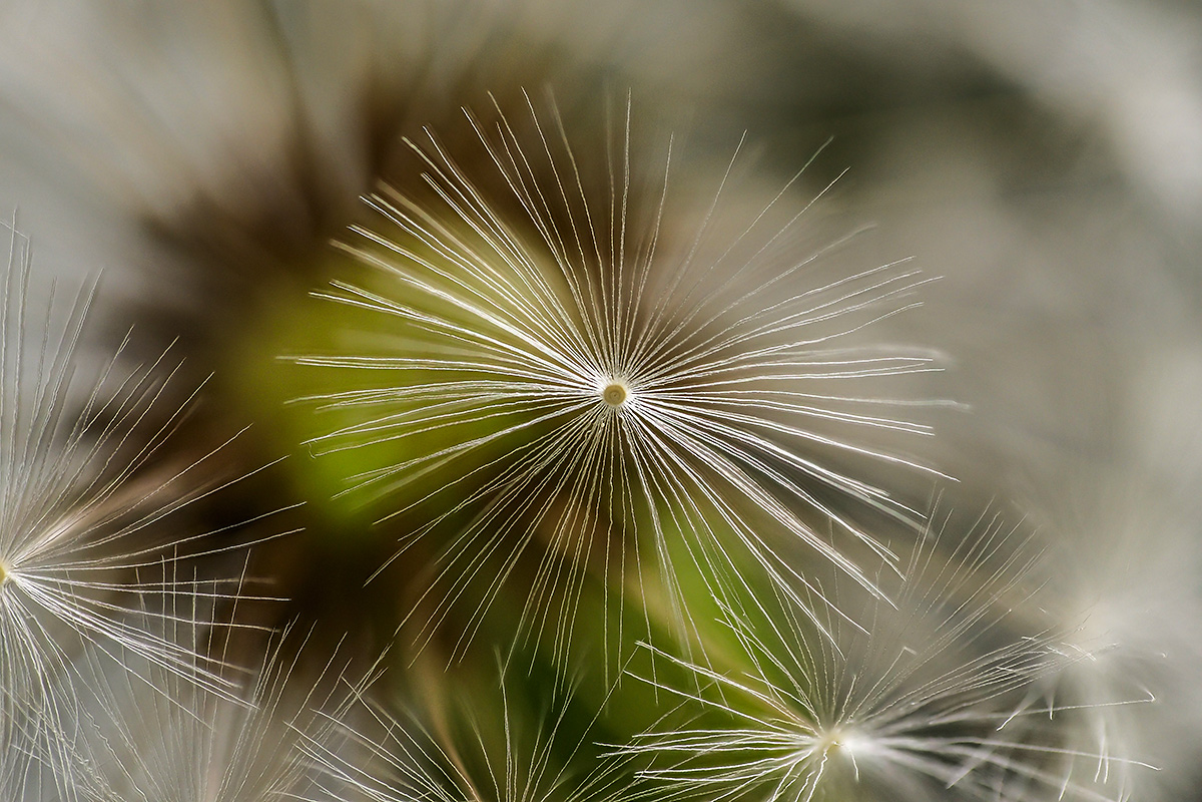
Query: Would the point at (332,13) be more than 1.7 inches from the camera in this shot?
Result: No
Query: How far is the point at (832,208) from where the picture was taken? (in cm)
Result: Roughly 2 centimetres from the viewpoint.
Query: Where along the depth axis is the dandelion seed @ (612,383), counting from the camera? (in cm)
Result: Estimated at 2 centimetres.
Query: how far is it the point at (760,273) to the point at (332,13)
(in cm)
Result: Around 1 centimetre.
